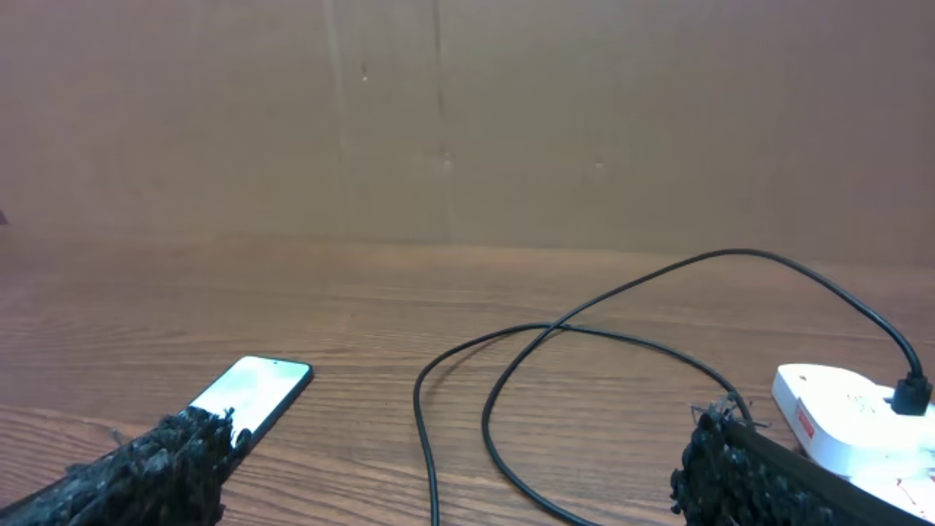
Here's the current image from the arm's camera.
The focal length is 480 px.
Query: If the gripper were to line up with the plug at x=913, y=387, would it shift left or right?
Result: Pretty sure it's right.
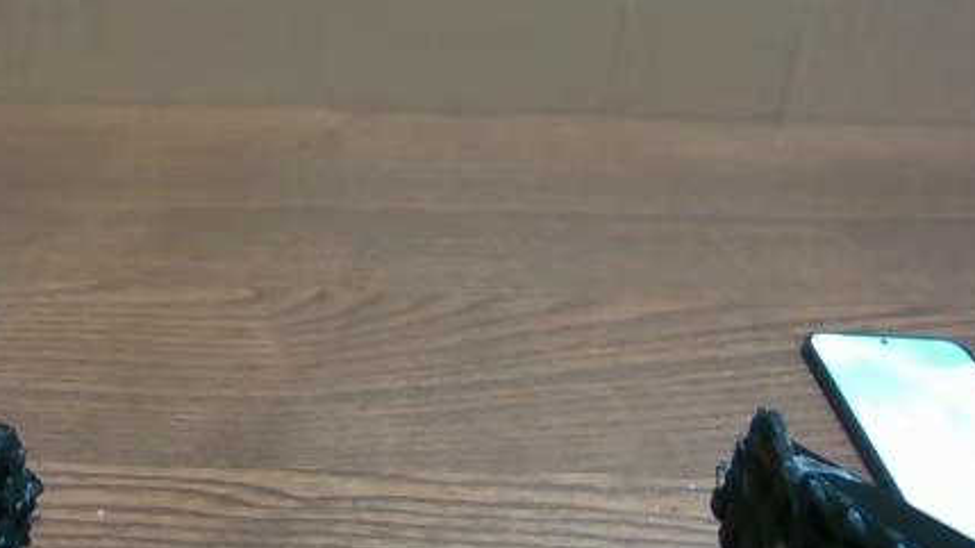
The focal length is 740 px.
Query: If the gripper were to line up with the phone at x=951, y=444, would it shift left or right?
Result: Pretty sure it's right.
